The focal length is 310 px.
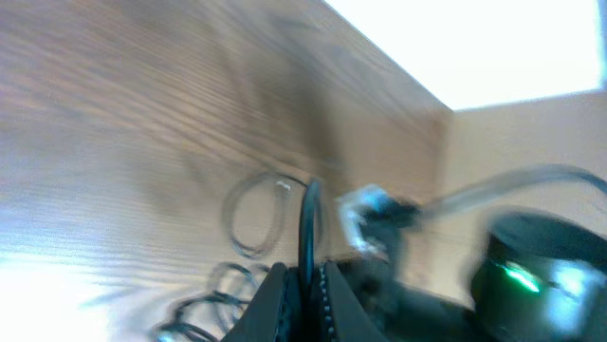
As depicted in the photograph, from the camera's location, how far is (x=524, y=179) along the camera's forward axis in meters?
0.801

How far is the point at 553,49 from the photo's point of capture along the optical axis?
62.8 cm

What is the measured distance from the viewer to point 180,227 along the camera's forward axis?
41.4 cm

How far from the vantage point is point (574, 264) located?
149 millimetres

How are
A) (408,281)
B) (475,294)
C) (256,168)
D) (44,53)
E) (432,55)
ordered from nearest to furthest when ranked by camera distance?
(475,294) < (44,53) < (256,168) < (432,55) < (408,281)

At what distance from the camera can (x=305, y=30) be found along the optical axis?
0.566 meters

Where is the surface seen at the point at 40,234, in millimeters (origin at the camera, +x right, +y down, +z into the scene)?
(-274, 65, 315)

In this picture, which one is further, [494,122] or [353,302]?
[494,122]

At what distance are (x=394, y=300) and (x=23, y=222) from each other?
36.0 centimetres

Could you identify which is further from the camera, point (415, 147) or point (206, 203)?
point (415, 147)

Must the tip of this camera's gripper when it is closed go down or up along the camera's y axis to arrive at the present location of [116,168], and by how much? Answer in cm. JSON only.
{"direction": "up", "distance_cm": 3.7}

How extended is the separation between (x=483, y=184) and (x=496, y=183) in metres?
0.034

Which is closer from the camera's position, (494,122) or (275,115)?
(275,115)

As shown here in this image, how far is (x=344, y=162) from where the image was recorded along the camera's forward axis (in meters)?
0.647

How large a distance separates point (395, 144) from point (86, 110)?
64.3 centimetres

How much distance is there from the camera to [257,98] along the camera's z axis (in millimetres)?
496

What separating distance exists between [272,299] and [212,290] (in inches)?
16.68

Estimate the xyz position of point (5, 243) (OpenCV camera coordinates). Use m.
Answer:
(-0.293, 0.070, 0.298)

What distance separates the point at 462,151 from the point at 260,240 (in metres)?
0.720

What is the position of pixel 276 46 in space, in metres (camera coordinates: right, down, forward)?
(-0.050, -0.212, 0.522)

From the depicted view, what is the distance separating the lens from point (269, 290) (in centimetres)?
7.4

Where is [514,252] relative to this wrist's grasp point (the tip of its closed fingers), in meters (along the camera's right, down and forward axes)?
(0.112, 0.009, 0.067)

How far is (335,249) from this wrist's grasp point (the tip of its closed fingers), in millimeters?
551

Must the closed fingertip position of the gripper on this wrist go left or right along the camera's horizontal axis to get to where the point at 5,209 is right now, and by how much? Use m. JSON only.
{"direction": "left", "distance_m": 0.291}

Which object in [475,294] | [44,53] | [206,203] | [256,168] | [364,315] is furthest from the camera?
[256,168]

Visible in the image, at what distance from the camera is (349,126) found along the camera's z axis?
0.656 m

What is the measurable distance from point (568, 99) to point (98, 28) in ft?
3.260
